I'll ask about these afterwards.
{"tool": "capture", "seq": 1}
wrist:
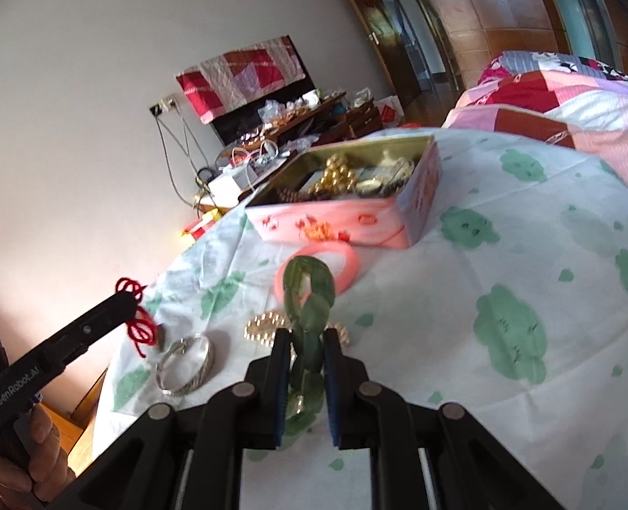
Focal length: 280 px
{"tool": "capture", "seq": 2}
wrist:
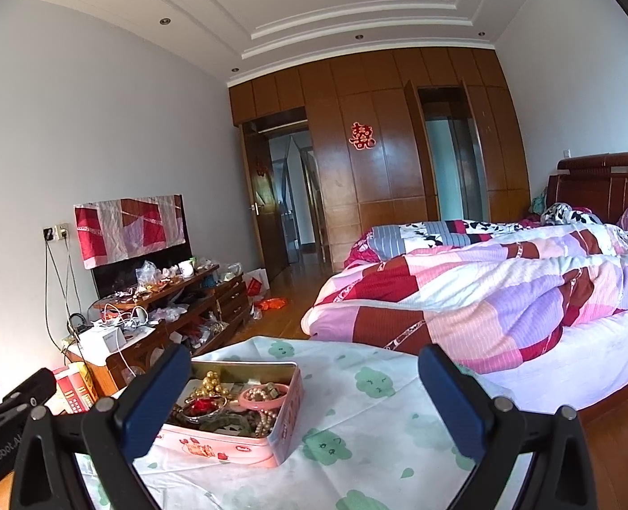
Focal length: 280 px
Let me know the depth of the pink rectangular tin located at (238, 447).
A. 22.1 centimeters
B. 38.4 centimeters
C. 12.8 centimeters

A

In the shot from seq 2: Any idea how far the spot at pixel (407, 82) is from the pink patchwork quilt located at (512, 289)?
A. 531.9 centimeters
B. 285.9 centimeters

B

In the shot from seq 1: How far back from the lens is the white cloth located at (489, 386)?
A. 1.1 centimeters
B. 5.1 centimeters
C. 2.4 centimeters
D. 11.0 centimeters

D

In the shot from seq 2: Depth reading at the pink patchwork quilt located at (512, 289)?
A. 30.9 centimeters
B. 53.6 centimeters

B

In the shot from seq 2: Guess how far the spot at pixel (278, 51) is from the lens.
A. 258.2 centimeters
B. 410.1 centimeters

A

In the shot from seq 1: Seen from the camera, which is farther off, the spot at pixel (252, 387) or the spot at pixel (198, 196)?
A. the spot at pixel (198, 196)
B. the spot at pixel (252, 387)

A

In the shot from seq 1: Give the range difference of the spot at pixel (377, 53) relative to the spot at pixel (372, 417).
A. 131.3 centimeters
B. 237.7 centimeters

B

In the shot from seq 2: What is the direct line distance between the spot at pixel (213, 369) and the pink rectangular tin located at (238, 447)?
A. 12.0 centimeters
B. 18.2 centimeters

B

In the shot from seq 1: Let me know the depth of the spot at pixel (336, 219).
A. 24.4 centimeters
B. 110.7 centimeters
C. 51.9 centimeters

A

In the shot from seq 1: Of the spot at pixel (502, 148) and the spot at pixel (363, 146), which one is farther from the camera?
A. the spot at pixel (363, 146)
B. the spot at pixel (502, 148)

A

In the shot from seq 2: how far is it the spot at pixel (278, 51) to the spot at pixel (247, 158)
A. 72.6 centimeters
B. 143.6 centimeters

B

